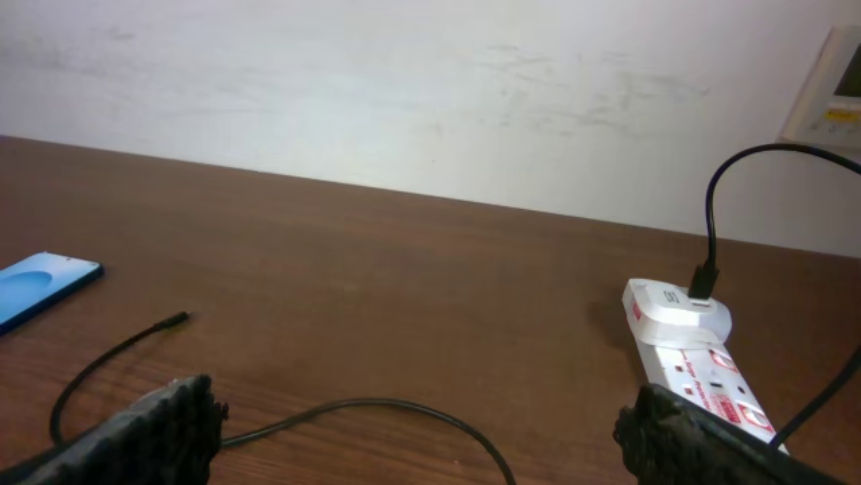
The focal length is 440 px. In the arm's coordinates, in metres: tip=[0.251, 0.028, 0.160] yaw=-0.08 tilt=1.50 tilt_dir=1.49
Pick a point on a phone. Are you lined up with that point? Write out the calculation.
Phone: at (49, 275)
Going straight down, the gripper lands: below the picture
Offset right in the picture ≈ -0.330 m
Offset up in the picture ≈ 0.256 m
Picture right, in the arm's axes = (cos(yaw), sin(yaw)) = (cos(-0.08), sin(-0.08)) = (0.997, -0.080)
Picture up, in the arm's axes = (-sin(yaw), cos(yaw)) = (0.080, 0.997)
Move = offset right · picture right + offset up · picture up = -0.330 · (0.997, -0.080) + 0.256 · (0.080, 0.997) = (-0.309, 0.282) m
Goal = tip + move = (0.251, 0.028) + (-0.309, 0.282) = (-0.058, 0.310) m
Length of the move = √((-0.309)² + 0.282²) = 0.418 m
Lined up (within 0.02 m)? 0.418 ≥ 0.02, so no
